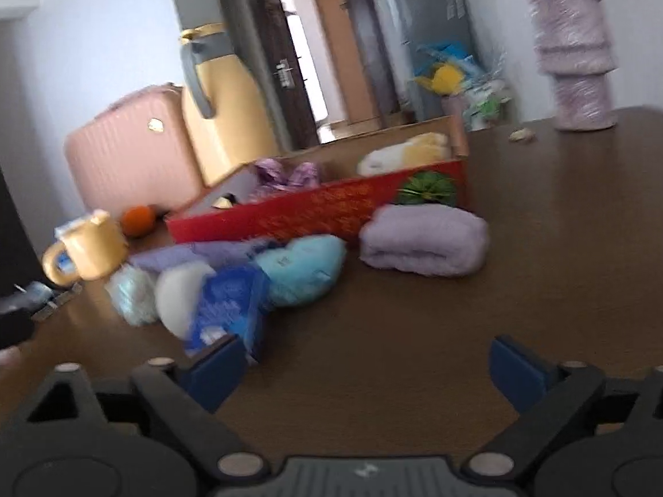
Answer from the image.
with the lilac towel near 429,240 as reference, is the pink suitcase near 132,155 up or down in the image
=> Up
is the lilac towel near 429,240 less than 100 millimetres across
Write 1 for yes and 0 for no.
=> 1
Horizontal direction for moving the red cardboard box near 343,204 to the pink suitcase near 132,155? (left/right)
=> Left
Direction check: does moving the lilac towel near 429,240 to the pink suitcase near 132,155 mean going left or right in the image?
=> Left
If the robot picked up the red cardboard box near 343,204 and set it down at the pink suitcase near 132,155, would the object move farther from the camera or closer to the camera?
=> Farther
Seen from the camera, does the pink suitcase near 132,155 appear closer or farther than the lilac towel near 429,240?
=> Farther
